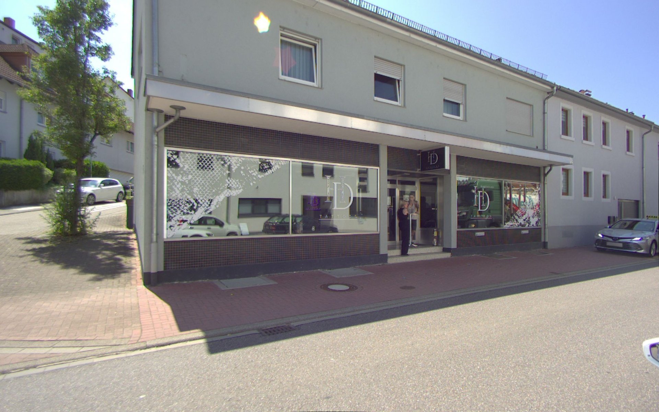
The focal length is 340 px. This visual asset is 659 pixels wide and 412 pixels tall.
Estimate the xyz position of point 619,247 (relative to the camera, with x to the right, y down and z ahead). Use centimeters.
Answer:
(1267, 166, 1490)

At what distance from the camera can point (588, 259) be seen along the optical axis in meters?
11.4

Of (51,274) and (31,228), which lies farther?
(31,228)

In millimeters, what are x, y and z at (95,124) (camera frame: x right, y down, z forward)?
(-7963, -2734, 11402)

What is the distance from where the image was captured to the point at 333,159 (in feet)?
29.8

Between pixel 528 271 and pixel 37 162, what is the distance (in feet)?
77.2

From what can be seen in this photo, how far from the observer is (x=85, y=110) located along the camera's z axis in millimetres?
10802

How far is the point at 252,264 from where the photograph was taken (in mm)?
7799

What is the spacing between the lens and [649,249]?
1455 centimetres

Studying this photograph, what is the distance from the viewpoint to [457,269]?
29.9 feet

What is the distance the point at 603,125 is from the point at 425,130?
15077mm

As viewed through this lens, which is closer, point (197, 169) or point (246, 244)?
point (197, 169)

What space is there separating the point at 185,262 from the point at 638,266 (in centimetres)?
1261

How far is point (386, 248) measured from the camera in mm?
10487

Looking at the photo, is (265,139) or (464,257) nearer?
(265,139)

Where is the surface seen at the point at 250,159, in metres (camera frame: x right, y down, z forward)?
(-1.91, -1.10, 7.93)

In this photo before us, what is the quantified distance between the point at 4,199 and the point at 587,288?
77.2ft

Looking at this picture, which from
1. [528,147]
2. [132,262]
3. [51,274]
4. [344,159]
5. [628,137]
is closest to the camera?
[51,274]

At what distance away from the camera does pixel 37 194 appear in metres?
18.5

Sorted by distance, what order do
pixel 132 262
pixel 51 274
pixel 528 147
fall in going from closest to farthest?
1. pixel 51 274
2. pixel 132 262
3. pixel 528 147

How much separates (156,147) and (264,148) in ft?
7.64

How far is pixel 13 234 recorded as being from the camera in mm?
9436

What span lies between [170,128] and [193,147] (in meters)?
0.57
